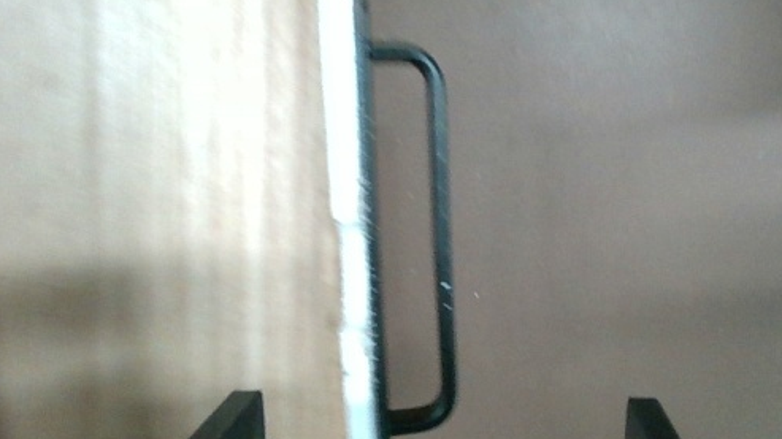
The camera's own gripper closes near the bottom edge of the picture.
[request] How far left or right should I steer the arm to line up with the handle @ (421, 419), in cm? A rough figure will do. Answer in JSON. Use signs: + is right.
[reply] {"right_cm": -2}
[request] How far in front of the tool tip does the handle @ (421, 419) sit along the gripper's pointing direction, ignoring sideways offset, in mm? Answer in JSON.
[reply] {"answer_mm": 121}
